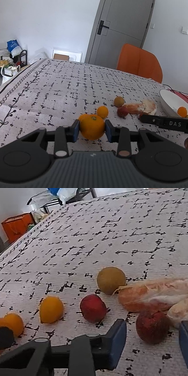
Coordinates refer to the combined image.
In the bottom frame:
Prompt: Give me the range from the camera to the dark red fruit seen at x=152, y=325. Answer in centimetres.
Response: Somewhere near 16.1 centimetres.

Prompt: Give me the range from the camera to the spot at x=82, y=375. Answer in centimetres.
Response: Somewhere near 7.0 centimetres.

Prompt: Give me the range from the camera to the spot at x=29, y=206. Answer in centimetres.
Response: Somewhere near 203.4 centimetres.

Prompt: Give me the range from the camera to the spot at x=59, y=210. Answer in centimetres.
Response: Somewhere near 54.4 centimetres.

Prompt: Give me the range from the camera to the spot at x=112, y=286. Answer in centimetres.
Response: Somewhere near 22.3 centimetres.

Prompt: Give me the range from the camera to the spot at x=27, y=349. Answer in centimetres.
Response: Somewhere near 8.9 centimetres.

